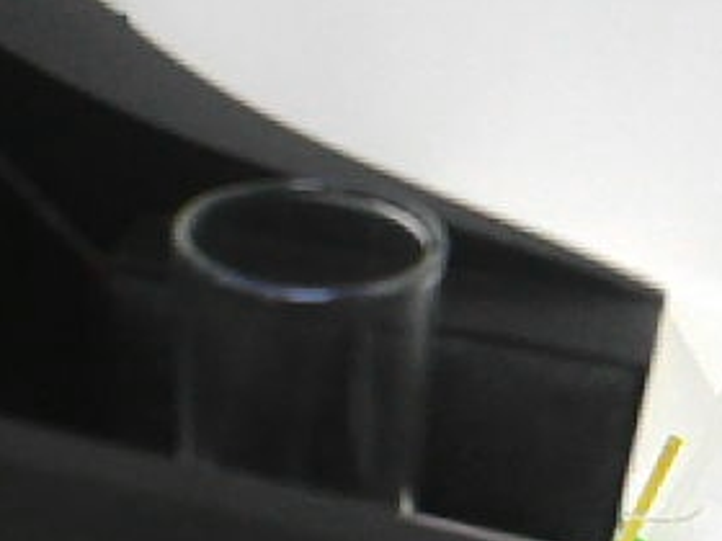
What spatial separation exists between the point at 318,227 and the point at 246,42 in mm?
776

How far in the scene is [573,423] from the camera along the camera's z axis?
109 mm

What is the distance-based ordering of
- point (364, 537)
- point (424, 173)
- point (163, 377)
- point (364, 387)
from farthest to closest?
point (424, 173), point (163, 377), point (364, 387), point (364, 537)

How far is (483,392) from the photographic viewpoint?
4.27 inches

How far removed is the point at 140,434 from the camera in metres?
0.125

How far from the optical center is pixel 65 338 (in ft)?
0.383

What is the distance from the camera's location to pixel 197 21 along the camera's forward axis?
888 millimetres

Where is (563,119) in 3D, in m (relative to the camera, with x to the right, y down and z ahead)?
(0.113, -0.084, 0.733)

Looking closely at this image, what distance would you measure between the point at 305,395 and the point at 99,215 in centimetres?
2.9

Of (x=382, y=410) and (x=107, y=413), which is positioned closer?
(x=382, y=410)

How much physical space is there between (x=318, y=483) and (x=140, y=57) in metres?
0.049

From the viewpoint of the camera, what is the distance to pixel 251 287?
0.331 ft

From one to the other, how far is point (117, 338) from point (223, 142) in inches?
0.80

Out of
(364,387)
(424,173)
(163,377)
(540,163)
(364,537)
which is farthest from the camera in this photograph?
(424,173)

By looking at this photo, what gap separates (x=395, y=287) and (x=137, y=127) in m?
0.030

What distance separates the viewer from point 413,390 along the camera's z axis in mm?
104

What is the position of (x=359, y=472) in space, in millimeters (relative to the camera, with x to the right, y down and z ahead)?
(0, 16, 102)

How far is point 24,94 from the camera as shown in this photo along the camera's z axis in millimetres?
114

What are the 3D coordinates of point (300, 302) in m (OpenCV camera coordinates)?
(-0.005, 0.003, 0.100)

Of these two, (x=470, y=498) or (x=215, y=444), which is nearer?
(x=215, y=444)

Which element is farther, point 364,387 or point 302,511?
point 364,387

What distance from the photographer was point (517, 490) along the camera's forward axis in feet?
0.394
